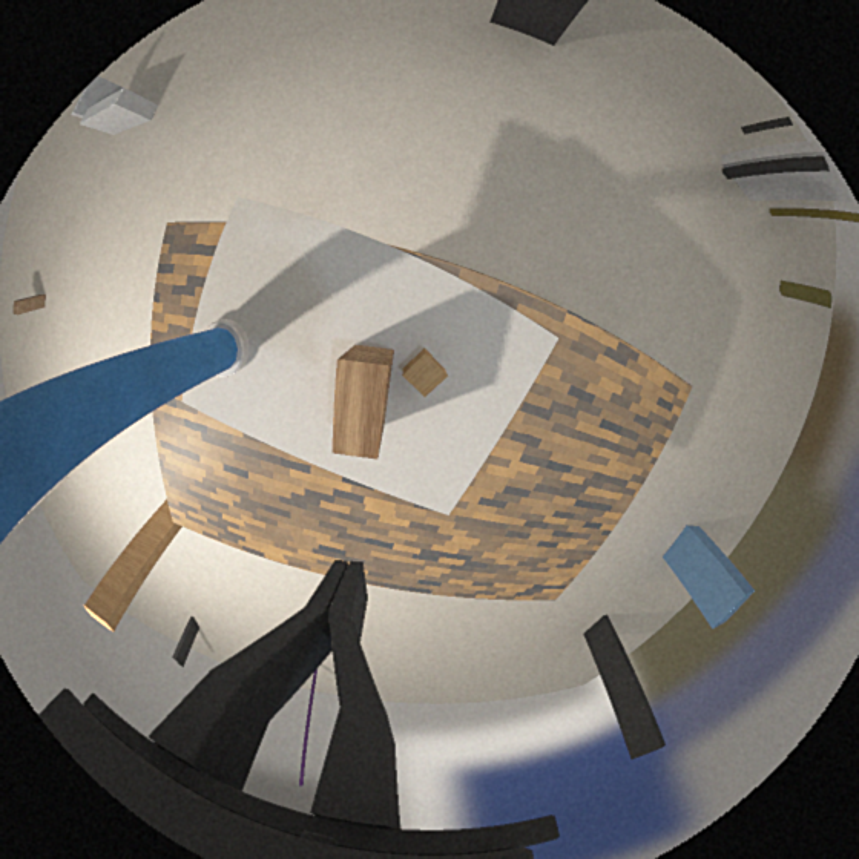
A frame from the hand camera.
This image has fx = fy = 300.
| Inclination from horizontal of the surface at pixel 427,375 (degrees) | 0 |
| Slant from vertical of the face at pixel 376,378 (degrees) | 90 |
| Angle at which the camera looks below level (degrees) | 65 |
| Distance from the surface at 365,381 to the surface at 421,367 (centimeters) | 9 |
